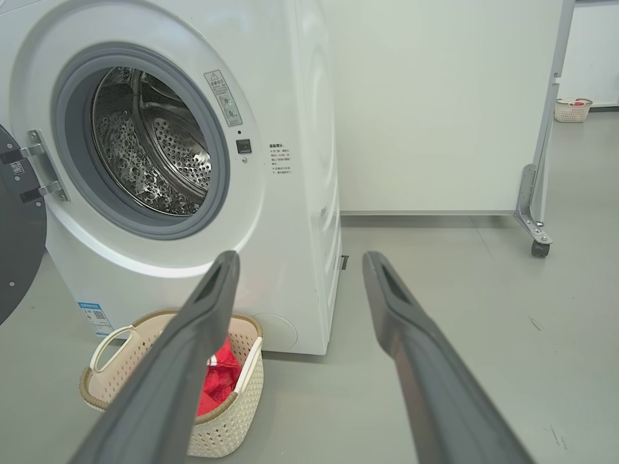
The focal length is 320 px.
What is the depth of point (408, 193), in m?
1.087
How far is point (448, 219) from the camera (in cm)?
121.1
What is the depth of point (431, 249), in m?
1.051
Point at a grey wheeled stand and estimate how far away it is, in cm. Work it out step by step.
Position in the image: (530, 224)
Endpoints: (522, 173), (539, 257)
Size in the image = √((539 − 522)² + (257 − 173)²) = 86 px
Physical size ≈ 27.2 cm
Distance from the camera = focal length × physical size / size in the image = 320 × 27.2 / 86 = 101.2 cm
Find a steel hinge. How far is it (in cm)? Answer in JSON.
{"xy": [35, 152], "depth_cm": 57.3}
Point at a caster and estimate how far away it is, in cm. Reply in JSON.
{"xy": [539, 250], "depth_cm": 91.4}
